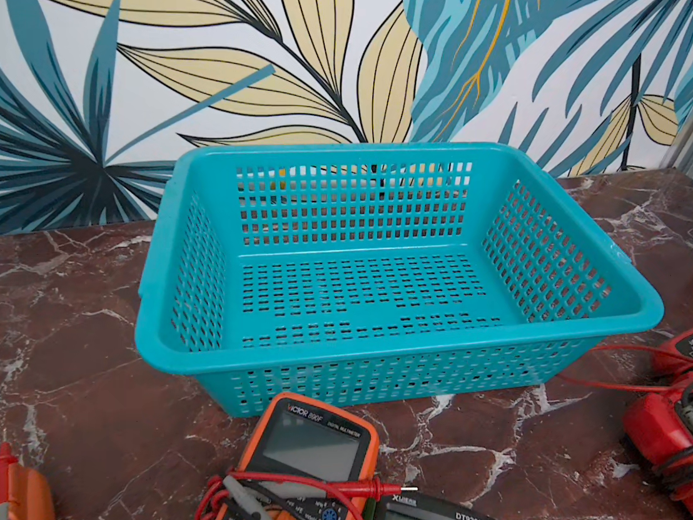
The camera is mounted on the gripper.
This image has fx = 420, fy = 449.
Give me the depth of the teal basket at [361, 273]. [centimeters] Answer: Roughly 45.8 centimeters from the viewpoint.
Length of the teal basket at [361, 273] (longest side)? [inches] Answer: It's about 14.0 inches long.
